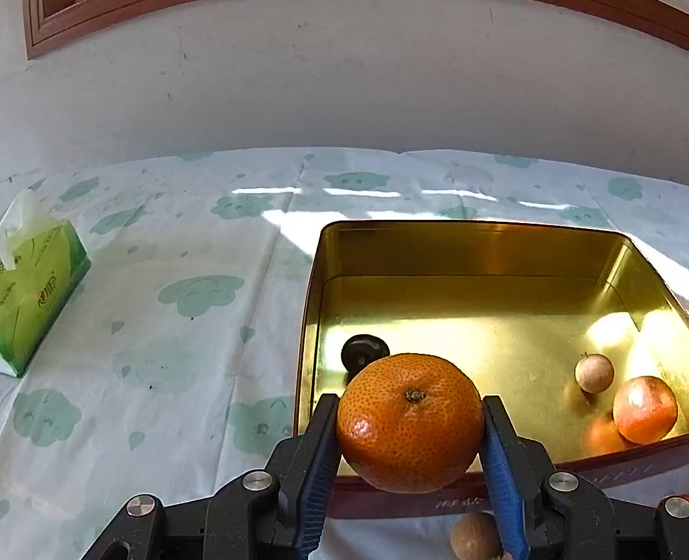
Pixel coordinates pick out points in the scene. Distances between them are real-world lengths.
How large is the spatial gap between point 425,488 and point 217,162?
0.461 m

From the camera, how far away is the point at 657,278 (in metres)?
0.215

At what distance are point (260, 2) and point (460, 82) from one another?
0.323m

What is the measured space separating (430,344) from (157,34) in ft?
2.060

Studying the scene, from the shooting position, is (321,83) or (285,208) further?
(321,83)

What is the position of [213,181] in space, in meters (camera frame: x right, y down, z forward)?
(-0.153, -0.112, 0.434)

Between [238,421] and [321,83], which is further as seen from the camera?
[321,83]

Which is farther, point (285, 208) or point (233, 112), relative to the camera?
point (233, 112)

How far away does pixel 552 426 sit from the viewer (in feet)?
0.633

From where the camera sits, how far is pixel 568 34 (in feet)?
1.461

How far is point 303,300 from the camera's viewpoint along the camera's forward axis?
283mm

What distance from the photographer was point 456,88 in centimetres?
53.1

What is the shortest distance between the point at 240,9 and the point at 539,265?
542mm

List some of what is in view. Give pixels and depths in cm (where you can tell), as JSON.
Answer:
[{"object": "longan", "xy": [594, 373], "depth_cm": 19.5}, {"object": "orange tangerine", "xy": [410, 423], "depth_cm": 9.2}, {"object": "green tissue pack", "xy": [19, 299]}, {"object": "red toffee tin", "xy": [585, 471]}]

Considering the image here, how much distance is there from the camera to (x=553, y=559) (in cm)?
5.5

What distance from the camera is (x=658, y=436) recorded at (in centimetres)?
15.7

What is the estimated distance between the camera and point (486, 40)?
1.570 feet

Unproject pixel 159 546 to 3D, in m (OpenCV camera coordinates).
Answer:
(-0.039, 0.050, 0.060)
